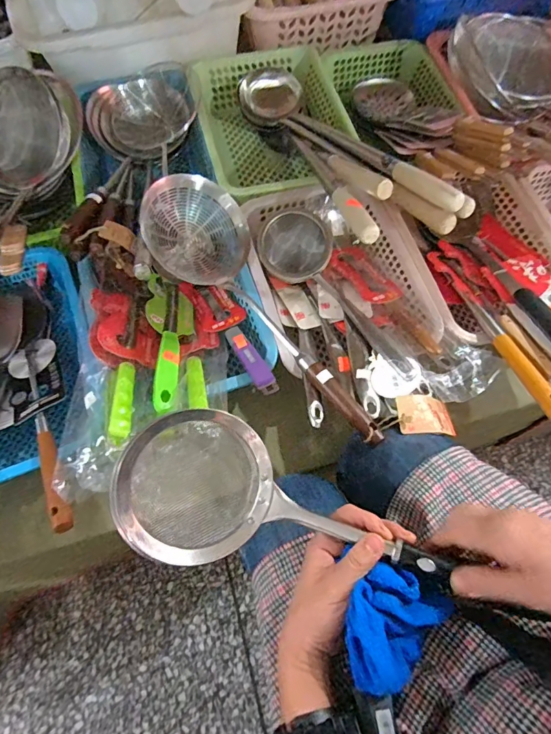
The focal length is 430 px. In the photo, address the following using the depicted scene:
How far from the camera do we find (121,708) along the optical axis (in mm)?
805

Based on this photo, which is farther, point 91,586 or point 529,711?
point 91,586

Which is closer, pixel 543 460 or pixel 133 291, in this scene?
pixel 133 291

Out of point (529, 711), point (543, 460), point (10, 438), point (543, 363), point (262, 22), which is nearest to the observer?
point (529, 711)

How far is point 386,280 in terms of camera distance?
61.9cm

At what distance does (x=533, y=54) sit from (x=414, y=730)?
3.489 feet

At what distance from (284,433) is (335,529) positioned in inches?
9.07

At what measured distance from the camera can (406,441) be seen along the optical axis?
457 mm

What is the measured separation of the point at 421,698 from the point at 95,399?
16.38 inches

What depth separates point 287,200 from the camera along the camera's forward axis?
0.659m

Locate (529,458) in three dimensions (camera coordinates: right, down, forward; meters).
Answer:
(0.586, 0.212, 0.998)

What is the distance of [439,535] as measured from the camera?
0.349 m

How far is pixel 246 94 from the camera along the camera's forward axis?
0.776 meters

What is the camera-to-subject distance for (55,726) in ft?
2.600

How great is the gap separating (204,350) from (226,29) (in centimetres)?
59.9

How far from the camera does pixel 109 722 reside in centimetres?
79.8

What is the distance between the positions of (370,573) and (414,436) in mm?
162

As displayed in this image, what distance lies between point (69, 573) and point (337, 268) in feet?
2.607

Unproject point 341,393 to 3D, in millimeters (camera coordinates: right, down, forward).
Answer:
(73, 29, 481)

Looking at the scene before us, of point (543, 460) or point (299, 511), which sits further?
point (543, 460)

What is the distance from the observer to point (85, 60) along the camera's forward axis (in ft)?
2.367

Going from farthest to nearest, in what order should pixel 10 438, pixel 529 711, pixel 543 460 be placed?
pixel 543 460 → pixel 10 438 → pixel 529 711

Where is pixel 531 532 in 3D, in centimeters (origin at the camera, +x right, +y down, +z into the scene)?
(17.9, 11.6, 30.4)
